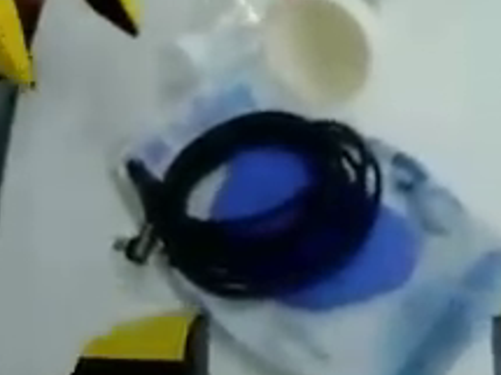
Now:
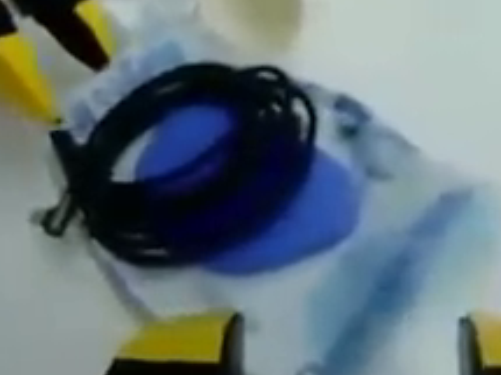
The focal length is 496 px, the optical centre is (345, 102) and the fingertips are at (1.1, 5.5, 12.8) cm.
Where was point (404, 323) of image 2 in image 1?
[457, 357]
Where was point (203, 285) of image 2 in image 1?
[280, 317]
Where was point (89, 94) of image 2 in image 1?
[165, 127]
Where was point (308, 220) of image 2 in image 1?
[374, 266]
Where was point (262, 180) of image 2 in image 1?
[332, 228]
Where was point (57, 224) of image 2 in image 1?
[139, 253]
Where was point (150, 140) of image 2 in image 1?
[223, 179]
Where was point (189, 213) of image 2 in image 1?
[265, 252]
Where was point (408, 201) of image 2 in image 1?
[461, 255]
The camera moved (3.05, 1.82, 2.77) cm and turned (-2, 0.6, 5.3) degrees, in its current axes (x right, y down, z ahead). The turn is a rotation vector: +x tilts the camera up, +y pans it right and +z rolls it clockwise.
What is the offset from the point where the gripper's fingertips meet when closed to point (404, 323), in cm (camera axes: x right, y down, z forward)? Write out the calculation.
Same point in image 1: (457, 357)
Lens distortion: too large to triangulate
Estimated depth ≈ 13.4 cm
Right of the camera ≈ 1.7 cm
Down from the camera ≈ 6.5 cm
Offset = (right, down, depth) - fingertips = (1.7, 6.5, 13.4) - (1.1, 5.5, 12.8) = (0.6, 1.0, 0.6) cm
Between the fingers? maybe
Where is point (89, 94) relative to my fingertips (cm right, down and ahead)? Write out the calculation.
Same point in image 1: (165, 127)
Lens distortion: too large to triangulate
Estimated depth ≈ 24.3 cm
Right of the camera ≈ -13.9 cm
Down from the camera ≈ -0.5 cm
Offset = (right, down, depth) - fingertips = (-13.9, -0.5, 24.3) - (1.1, 5.5, 12.8) = (-15.0, -6.0, 11.5) cm
Between the fingers? no
